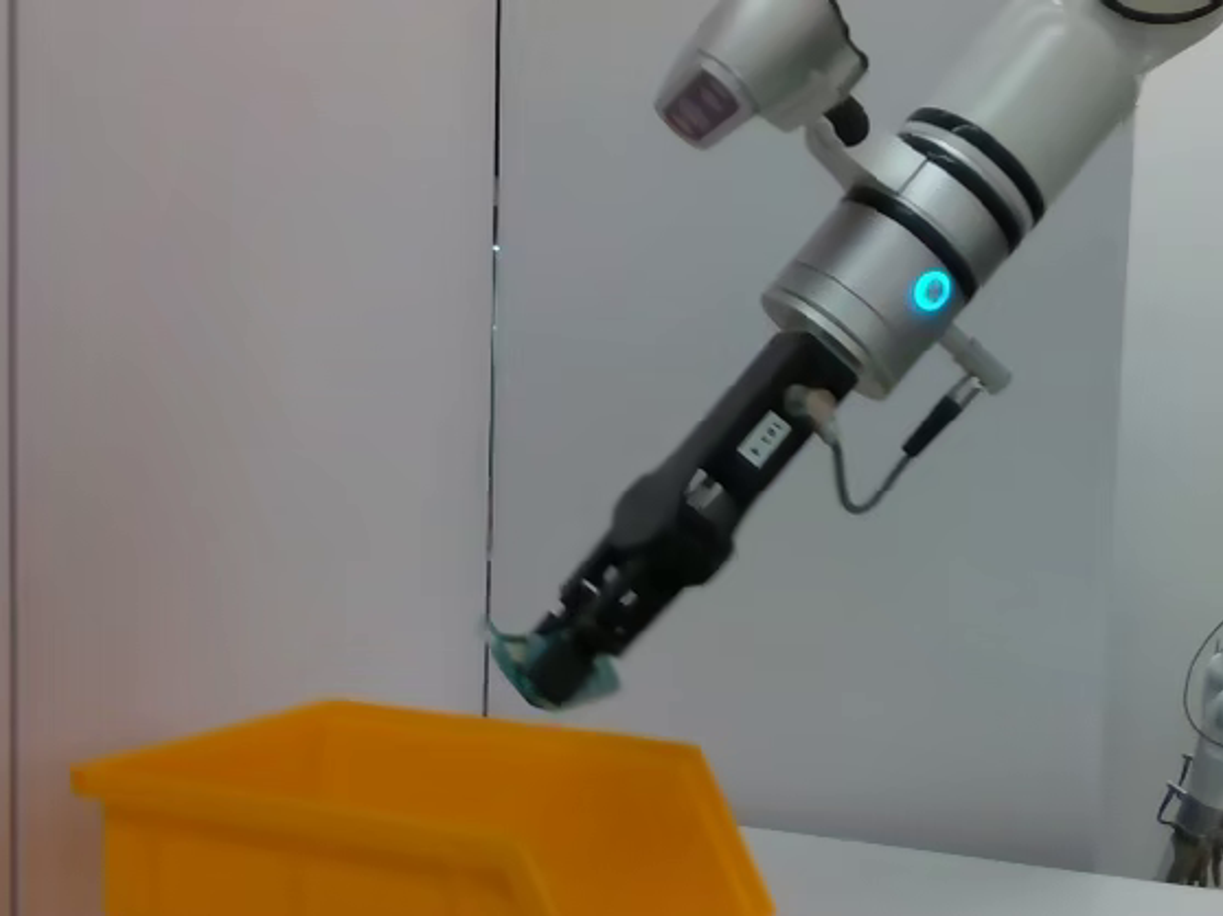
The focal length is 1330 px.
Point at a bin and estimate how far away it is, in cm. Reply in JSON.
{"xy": [441, 879], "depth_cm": 42.0}
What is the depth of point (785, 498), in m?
0.857
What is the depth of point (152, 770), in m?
0.495
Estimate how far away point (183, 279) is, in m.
0.603
